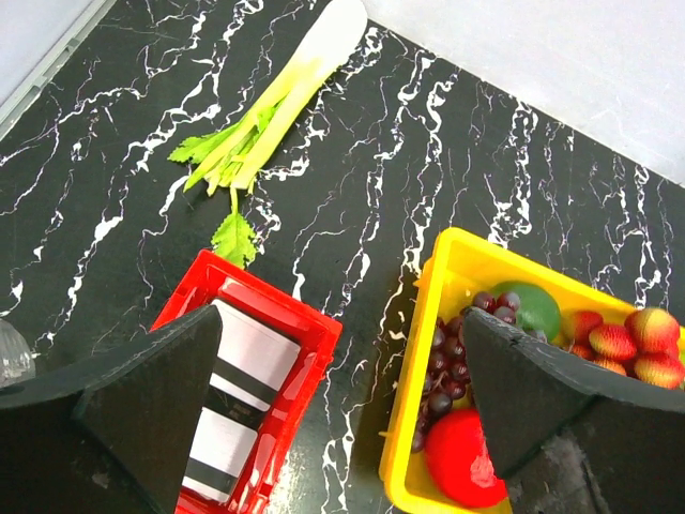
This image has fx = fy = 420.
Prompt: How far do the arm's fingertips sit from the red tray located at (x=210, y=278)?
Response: 7.9 in

